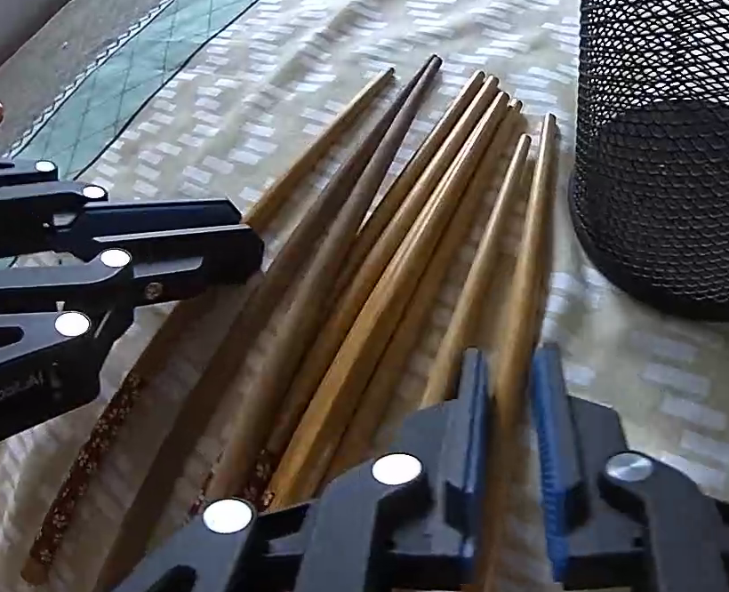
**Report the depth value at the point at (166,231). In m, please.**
about 0.145 m

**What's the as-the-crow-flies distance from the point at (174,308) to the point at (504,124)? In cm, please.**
about 12.2 cm

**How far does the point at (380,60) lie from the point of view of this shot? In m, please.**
about 0.209 m

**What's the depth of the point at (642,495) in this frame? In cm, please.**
about 6.8 cm

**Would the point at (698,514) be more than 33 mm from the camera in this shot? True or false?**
true

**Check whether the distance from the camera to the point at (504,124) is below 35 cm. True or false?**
true

